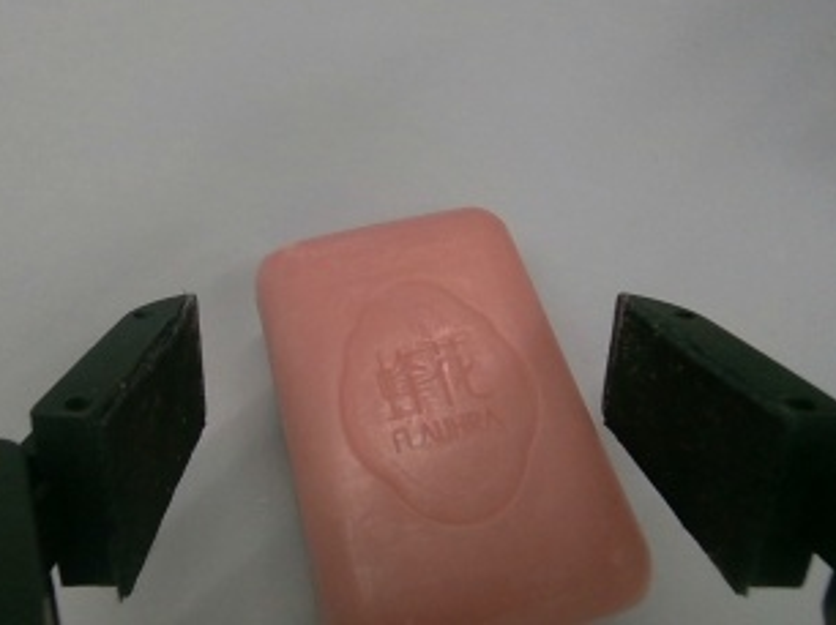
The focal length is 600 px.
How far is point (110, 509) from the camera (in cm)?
6.7
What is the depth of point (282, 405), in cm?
10.6
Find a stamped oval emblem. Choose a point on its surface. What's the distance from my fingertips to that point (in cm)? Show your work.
Where the fingertips would meet: at (392, 337), depth ≈ 11.4 cm
Stamped oval emblem: at (441, 391), depth ≈ 10.1 cm
Ahead = object depth − fingertip depth = 10.1 − 11.4 = -1.3 cm
Right of the fingertips ≈ 0.7 cm
Down from the fingertips ≈ 0.9 cm
Total distance = √(ahead² + right² + down²) = √((-1.3)² + 0.7² + 0.9²) = 1.7 cm
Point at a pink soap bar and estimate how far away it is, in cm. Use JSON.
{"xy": [468, 519], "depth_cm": 9.2}
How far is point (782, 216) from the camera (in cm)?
15.1
